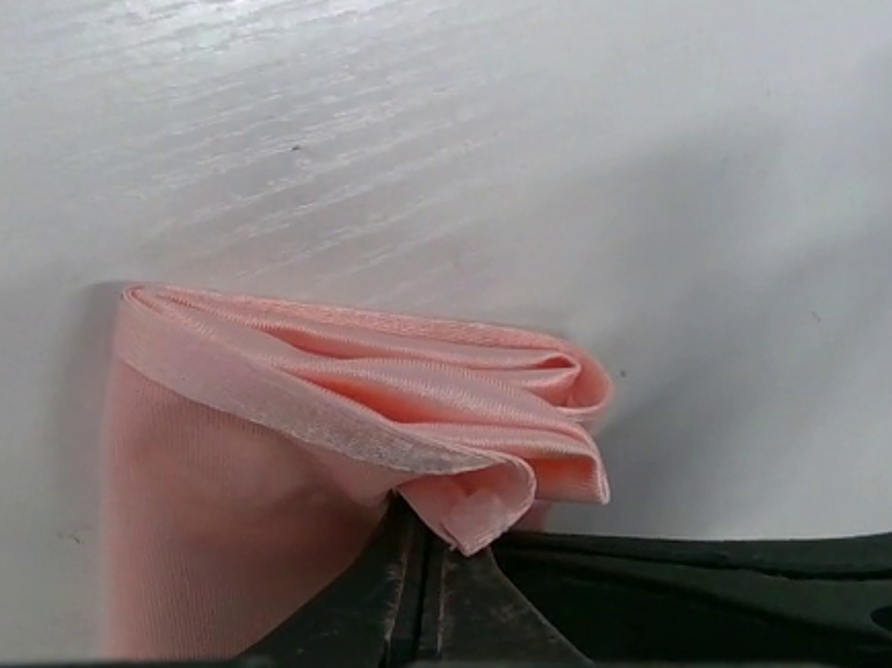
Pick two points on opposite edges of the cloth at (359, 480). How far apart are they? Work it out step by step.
Real size ≈ 7.4 cm
Edge pixels: (105, 470), (606, 491)
Apparent size = sqrt((606 - 105)^2 + (491 - 470)^2) = 501 px
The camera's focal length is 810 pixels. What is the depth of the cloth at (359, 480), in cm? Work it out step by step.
Distance = focal length * real size / apparent size = 810 * 7.4 / 501 = 12.0 cm
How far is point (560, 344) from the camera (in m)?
0.151
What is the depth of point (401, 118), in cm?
12.2
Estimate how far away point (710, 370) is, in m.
0.184
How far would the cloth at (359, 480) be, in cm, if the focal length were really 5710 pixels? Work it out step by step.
Distance = focal length * real size / apparent size = 5710 * 7.4 / 501 = 84.3 cm
